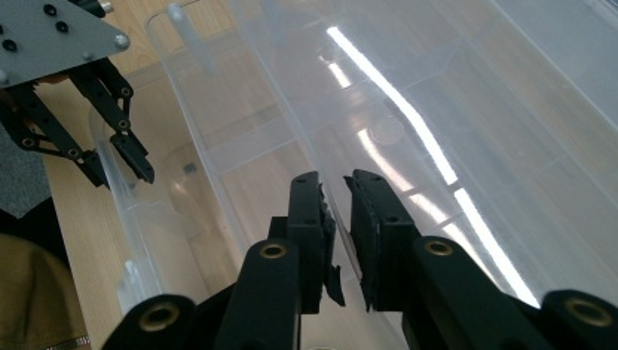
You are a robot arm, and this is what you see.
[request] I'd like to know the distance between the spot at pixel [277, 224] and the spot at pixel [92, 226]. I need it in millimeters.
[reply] 288
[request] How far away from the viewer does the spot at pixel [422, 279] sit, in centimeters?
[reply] 6.4
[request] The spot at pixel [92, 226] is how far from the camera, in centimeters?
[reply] 29.9
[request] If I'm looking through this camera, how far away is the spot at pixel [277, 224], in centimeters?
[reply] 8.8
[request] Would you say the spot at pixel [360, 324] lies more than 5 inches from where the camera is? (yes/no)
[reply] yes
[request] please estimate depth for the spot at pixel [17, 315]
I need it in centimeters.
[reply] 26.6
